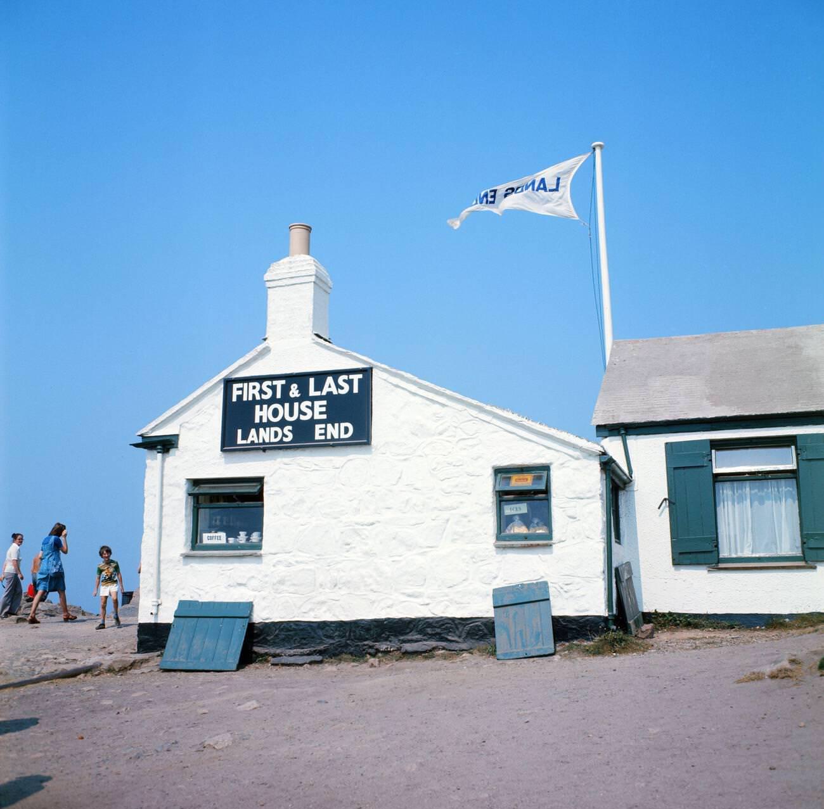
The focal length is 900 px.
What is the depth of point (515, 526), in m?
12.92
